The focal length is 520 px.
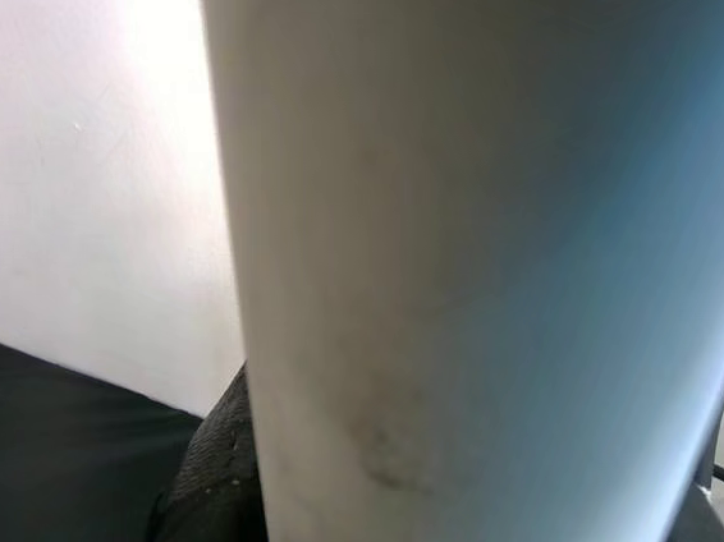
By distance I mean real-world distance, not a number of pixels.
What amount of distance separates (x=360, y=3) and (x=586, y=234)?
1.05 inches

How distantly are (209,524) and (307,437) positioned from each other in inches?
0.67

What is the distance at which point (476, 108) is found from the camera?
0.040 metres

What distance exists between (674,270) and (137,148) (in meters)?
0.305

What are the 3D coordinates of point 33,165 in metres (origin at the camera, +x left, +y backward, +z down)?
(0.200, -0.313, -0.064)

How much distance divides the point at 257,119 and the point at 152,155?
0.896ft

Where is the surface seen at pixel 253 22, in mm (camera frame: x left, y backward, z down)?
(13, -60, -29)

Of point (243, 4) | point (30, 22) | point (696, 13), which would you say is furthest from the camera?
point (30, 22)

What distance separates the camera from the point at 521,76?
3.9cm

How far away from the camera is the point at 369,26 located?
4.2cm

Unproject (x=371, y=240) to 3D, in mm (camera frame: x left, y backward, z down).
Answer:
(-1, -46, -3)

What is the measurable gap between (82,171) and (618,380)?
330 millimetres

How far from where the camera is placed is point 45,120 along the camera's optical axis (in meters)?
0.300

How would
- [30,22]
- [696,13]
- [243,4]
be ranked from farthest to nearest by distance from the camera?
[30,22], [243,4], [696,13]

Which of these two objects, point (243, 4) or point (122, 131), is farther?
point (122, 131)

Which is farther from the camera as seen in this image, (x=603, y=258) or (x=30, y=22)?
(x=30, y=22)

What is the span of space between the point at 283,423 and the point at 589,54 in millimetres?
50

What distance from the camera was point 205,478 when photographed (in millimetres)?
68

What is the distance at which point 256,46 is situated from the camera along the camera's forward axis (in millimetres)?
64

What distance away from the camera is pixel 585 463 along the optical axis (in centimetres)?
5.5

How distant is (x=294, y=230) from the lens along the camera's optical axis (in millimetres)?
50

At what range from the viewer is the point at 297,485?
6.4 cm

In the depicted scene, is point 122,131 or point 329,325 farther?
point 122,131
